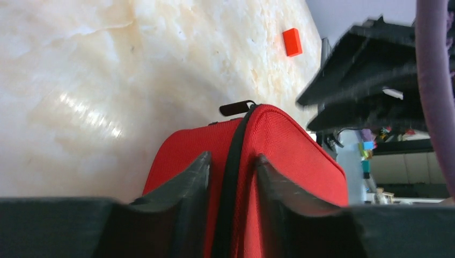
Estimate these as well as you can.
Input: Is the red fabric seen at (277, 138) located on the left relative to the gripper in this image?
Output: nope
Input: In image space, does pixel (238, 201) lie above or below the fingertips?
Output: below
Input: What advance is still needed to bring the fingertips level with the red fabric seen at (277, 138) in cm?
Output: 2.3 cm
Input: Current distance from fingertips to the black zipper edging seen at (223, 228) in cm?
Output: 4.4 cm
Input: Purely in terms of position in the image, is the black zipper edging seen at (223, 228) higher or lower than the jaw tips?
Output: lower
